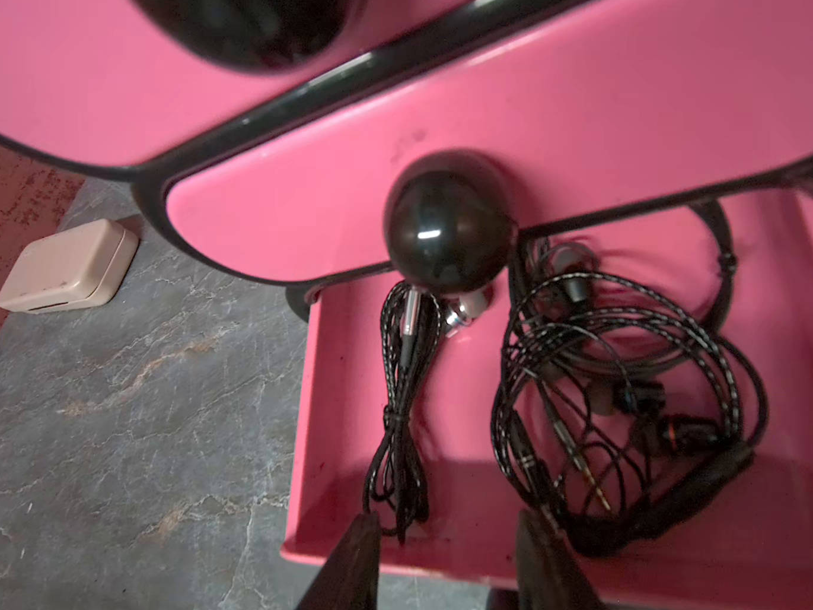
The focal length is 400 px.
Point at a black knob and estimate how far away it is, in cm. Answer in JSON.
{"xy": [450, 228], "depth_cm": 8.1}
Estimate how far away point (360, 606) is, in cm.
7.8
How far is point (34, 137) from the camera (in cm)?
9.2
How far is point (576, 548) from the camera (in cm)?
12.4
